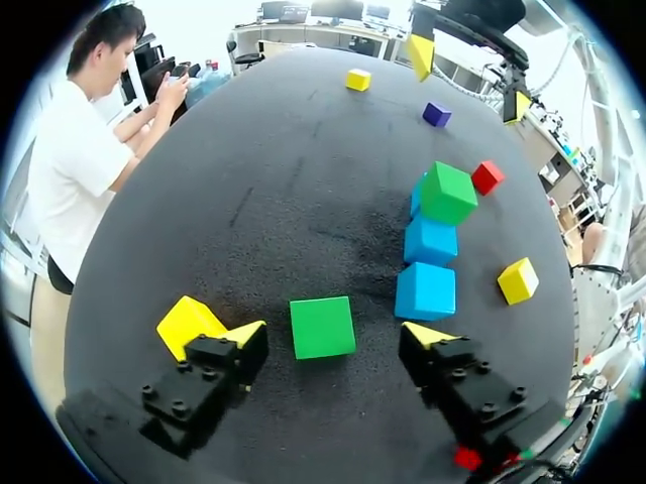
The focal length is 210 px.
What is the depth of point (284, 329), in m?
0.126
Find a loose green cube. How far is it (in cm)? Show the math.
Pixel: (323, 327)
Opposite edges: (291, 331), (353, 324)
Apparent size = √((353 - 291)² + (331 - 324)²) = 62 px
True size ≈ 3.2 cm
Distance = focal length × true size / apparent size = 210 × 3.2 / 62 = 10.8 cm
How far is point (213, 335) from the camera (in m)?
0.092
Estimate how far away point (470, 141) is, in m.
0.271
